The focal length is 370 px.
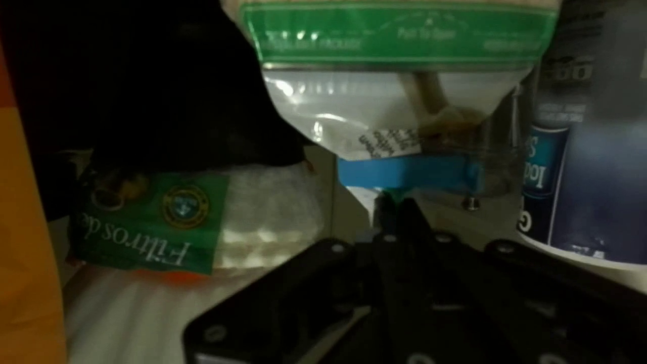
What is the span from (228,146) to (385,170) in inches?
2.69

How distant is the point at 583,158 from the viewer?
0.635 feet

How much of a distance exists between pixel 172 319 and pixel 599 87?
0.23 metres

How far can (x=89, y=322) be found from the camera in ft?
0.50

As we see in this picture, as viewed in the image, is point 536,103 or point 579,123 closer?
point 579,123

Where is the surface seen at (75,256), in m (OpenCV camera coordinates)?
(-0.103, 0.030, 0.153)

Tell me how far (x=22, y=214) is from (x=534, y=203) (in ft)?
0.80

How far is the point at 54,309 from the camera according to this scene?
144 mm

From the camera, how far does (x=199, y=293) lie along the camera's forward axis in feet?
0.52

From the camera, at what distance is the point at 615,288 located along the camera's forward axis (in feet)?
0.33

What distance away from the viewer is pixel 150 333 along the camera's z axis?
0.15m

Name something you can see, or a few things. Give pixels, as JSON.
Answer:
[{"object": "likely white packet", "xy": [374, 96]}]

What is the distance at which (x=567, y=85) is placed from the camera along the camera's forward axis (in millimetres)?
197

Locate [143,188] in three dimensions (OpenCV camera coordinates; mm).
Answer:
(-71, 2, 145)

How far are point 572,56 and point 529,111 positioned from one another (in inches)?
2.28

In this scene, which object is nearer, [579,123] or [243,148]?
[243,148]

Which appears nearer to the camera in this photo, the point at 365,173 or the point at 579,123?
the point at 365,173

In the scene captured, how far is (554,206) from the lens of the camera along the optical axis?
0.20 meters
